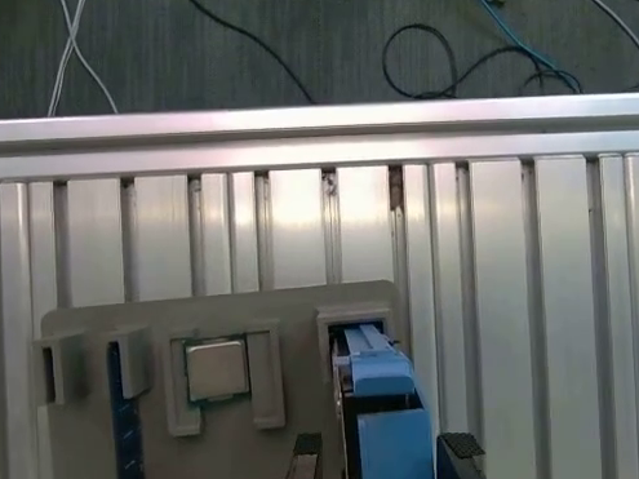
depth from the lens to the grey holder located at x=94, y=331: 0.298 metres.
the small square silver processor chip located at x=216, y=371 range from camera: 0.284 metres.
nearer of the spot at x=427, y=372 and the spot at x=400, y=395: The spot at x=400, y=395.
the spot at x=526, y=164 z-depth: 0.310 metres.
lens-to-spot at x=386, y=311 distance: 0.273 metres.
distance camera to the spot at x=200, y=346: 0.284 metres.
